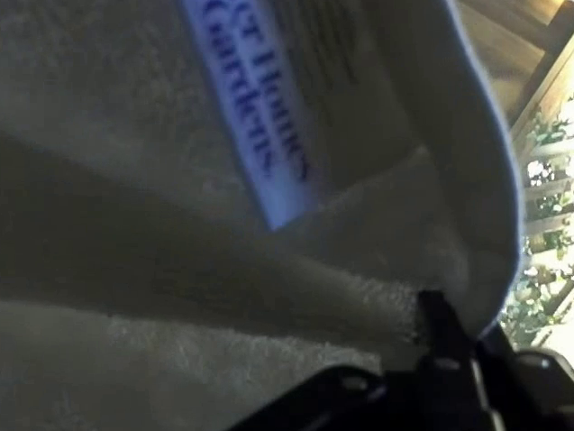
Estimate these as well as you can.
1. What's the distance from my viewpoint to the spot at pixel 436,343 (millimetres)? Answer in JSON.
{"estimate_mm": 135}
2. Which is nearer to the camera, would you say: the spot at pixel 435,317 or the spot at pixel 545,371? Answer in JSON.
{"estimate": "spot at pixel 545,371"}
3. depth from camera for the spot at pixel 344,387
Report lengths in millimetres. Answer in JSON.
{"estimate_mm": 115}
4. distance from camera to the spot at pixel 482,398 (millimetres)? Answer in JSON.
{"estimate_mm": 108}
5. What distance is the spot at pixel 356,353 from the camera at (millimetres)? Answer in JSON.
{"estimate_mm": 177}
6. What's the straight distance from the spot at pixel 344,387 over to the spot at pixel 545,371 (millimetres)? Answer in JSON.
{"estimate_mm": 39}
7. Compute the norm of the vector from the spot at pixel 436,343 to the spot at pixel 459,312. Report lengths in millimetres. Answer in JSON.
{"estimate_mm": 18}
